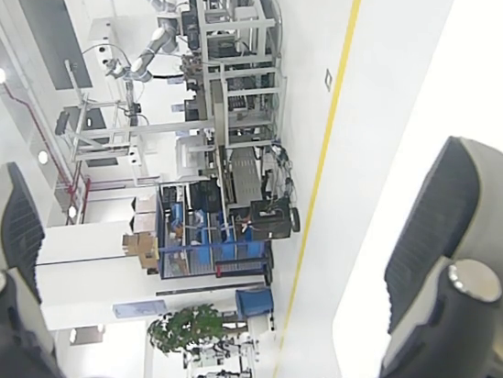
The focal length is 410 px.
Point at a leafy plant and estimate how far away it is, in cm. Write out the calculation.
Location: (193, 324)
Edges: (150, 340), (221, 315)
Apparent span = sqrt((221 - 150)^2 + (340 - 315)^2) = 75 px
Actual span ≈ 105.2 cm
Distance = focal length * actual span / apparent span = 410 * 105.2 / 75 = 575.1 cm
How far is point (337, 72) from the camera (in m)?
2.65
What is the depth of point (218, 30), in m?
4.10
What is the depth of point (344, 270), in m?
2.86
